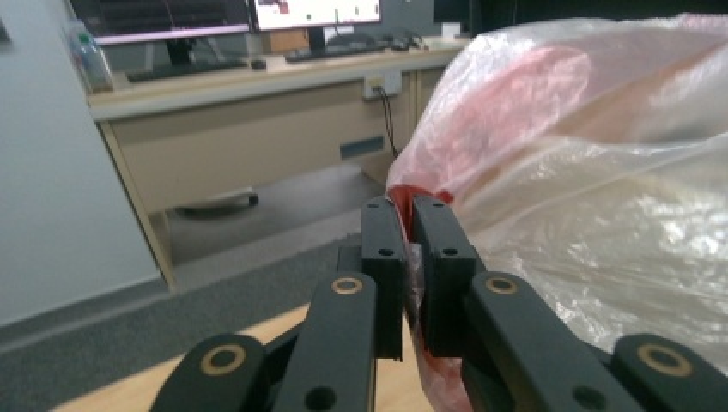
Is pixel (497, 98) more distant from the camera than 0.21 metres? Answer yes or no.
no
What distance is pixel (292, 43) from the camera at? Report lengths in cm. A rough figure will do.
Somewhere near 183 centimetres.
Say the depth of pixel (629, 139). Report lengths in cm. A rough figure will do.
17 centimetres.
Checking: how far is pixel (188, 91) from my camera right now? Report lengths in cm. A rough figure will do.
120 centimetres or so.
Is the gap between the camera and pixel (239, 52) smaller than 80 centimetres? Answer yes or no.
no
